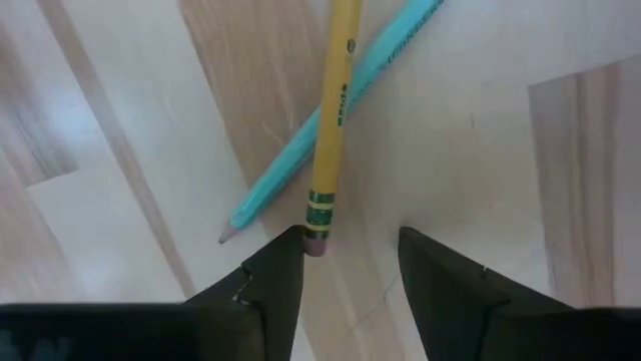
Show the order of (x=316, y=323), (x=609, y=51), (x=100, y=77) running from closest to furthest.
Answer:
(x=609, y=51), (x=100, y=77), (x=316, y=323)

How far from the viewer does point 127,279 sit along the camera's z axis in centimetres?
13.7

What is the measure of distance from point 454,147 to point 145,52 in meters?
0.102

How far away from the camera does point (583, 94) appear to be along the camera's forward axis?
90 mm

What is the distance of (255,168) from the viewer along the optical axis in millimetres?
111

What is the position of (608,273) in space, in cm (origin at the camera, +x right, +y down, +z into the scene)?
(9.6, 3.0, 10.8)

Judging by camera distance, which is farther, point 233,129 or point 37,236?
point 37,236

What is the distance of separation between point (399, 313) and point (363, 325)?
1.5 cm

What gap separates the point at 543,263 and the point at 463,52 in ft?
0.248

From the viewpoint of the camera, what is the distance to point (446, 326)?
0.242ft

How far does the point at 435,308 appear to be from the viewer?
0.259 feet

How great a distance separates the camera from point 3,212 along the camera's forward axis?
0.133 metres

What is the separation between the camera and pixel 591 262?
0.108 meters

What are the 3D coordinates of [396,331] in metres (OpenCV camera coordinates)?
(0.030, 0.059, 0.128)

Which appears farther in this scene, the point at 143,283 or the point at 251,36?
the point at 143,283

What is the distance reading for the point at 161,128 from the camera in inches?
4.36

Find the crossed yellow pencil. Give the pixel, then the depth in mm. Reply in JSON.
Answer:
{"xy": [331, 110], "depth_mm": 92}
